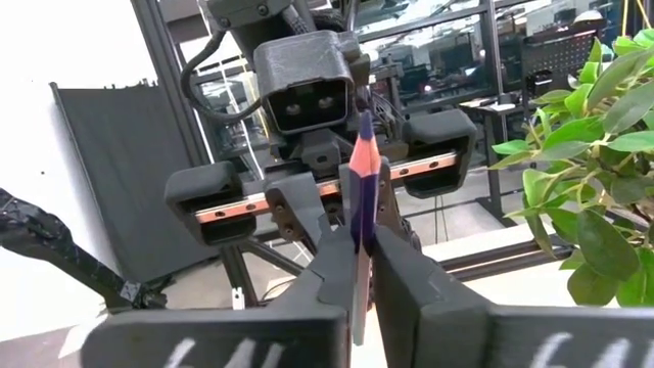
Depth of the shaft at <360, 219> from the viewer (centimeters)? The camera is 9.5 cm from the shaft at <360, 219>.
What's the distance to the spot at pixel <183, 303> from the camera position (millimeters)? I'd estimate 2770 mm.
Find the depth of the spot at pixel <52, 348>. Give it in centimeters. Around 257.8 cm.
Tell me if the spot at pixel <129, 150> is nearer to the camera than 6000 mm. Yes.
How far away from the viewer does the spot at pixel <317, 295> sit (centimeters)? The spot at pixel <317, 295> sits about 6.2 cm away.
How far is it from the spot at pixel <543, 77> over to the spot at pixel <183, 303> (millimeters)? Just about 3169 mm.
